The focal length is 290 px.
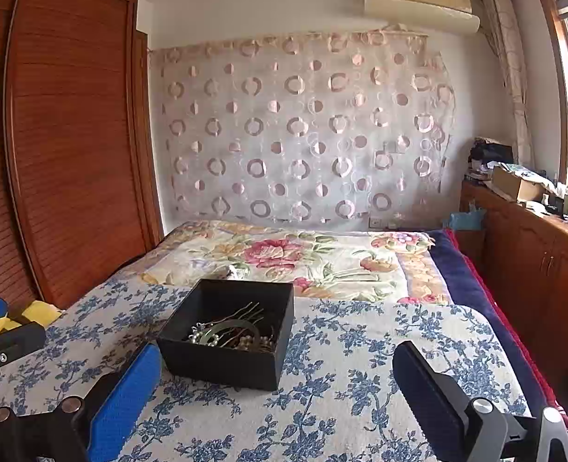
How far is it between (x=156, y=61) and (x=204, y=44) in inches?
17.60

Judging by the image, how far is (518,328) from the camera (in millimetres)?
1072

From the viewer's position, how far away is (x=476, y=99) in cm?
168.3

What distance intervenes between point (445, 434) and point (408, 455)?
7.29 inches

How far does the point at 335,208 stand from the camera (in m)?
2.17

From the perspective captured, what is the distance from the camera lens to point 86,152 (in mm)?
938

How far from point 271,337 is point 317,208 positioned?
1.91 m

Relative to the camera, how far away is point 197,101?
2.04 meters

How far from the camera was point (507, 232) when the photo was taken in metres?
1.30

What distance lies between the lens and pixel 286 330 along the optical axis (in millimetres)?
302

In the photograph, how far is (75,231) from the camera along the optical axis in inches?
35.15

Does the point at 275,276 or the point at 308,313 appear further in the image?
the point at 275,276

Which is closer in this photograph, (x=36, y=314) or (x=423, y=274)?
(x=36, y=314)

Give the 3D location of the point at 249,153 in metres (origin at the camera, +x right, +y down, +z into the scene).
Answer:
(-0.256, -0.593, 2.127)

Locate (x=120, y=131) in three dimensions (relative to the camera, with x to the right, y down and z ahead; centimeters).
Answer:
(-75.7, -49.1, 113.6)

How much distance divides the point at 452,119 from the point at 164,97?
225.6cm

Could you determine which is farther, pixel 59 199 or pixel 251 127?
pixel 251 127
